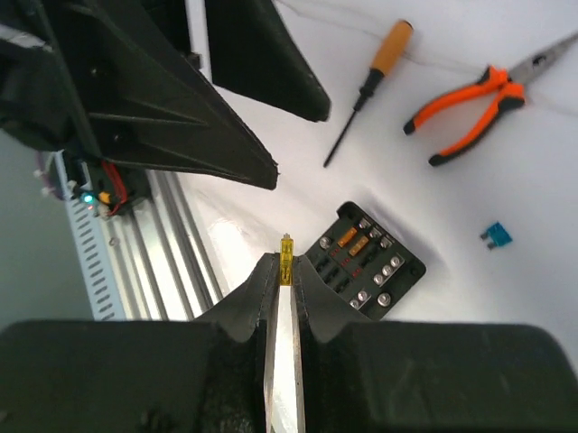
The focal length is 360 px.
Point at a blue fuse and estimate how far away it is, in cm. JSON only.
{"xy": [500, 238], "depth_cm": 28.9}
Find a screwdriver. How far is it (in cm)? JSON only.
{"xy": [392, 49], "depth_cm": 34.0}
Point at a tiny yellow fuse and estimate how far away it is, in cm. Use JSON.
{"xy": [287, 270], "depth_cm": 12.4}
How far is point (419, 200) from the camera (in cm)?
31.9
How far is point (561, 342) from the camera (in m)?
0.264
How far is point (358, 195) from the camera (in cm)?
33.8
